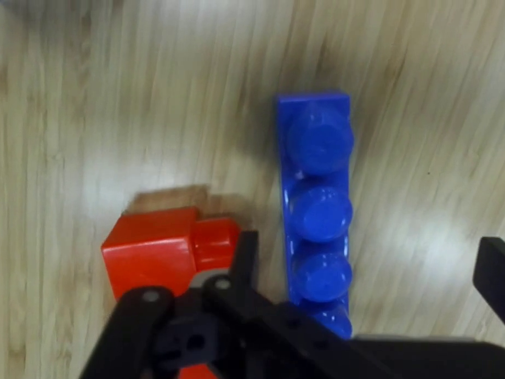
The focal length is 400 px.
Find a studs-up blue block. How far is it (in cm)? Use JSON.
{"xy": [316, 136], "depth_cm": 15.3}
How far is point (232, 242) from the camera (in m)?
0.181
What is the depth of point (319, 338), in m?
0.086
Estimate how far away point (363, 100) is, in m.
0.189
